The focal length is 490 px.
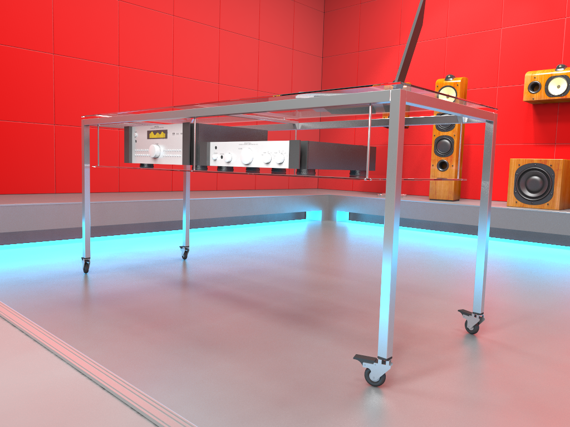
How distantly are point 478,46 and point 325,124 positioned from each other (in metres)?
3.22

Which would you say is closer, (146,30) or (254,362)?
(254,362)

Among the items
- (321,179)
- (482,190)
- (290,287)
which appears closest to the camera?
(482,190)

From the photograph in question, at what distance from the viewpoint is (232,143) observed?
1.51 meters

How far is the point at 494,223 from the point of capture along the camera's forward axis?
3.62m

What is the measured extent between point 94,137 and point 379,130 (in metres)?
2.83

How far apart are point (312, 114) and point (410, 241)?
2002mm

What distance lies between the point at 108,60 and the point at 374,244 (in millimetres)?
2469

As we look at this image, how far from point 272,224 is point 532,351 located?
2977 mm

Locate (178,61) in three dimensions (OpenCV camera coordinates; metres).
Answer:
(-0.92, -1.32, 4.28)

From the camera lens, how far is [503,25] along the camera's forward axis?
427 centimetres

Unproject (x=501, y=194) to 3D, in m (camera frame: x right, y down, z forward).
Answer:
(1.91, -0.17, 4.34)

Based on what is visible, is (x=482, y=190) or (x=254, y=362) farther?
(x=482, y=190)

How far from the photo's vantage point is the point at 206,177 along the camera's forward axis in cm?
461

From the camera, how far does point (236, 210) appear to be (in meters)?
3.85

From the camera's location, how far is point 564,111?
3.97m

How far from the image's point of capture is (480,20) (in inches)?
173

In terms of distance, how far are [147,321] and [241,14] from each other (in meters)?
3.90

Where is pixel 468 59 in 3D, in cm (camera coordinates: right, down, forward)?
(167, -140, 449)

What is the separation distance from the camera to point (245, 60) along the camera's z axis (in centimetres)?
482

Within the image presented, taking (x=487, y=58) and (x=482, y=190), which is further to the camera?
(x=487, y=58)

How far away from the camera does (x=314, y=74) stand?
5577mm

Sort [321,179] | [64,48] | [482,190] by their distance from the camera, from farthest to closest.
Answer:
[321,179], [64,48], [482,190]
